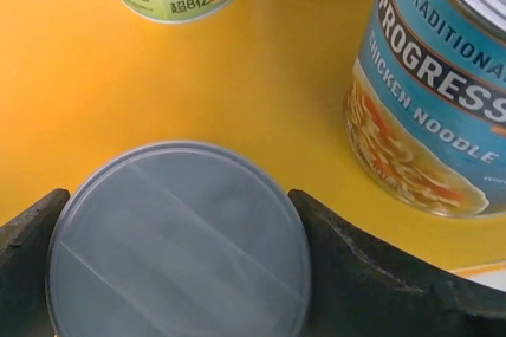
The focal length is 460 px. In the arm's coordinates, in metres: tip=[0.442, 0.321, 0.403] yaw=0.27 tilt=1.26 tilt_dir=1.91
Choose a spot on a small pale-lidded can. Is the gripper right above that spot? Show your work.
Small pale-lidded can: at (180, 277)
Where the gripper would land: (180, 198)
Error right in the image: about 0.006 m
Error up in the image: about -0.027 m
Image right, in the arm's axes = (cos(yaw), sin(yaw)) = (cos(0.27), sin(0.27)) = (0.964, 0.267)
Image up, in the arm's axes = (-sin(yaw), cos(yaw)) = (-0.267, 0.964)
Move = error right * image right + error up * image up = 0.006 * (0.964, 0.267) + (-0.027) * (-0.267, 0.964) = (0.013, -0.024) m
New position = tip + move = (0.442, 0.321) + (0.013, -0.024) = (0.455, 0.297) m
Length of the move = sqrt(0.013^2 + (-0.024)^2) = 0.027 m
Lined up (within 0.02 m)? 0.027 >= 0.02, so no
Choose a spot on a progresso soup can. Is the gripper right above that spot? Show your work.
Progresso soup can: at (466, 99)
Where the gripper would land: (180, 198)
Error right in the image: about 0.075 m
Error up in the image: about 0.011 m
Image right, in the arm's axes = (cos(yaw), sin(yaw)) = (cos(0.27), sin(0.27)) = (0.964, 0.267)
Image up, in the arm's axes = (-sin(yaw), cos(yaw)) = (-0.267, 0.964)
Move = error right * image right + error up * image up = 0.075 * (0.964, 0.267) + 0.011 * (-0.267, 0.964) = (0.069, 0.031) m
New position = tip + move = (0.442, 0.321) + (0.069, 0.031) = (0.511, 0.352) m
Length of the move = sqrt(0.069^2 + 0.031^2) = 0.076 m
Lined up (within 0.02 m)? 0.076 >= 0.02, so no
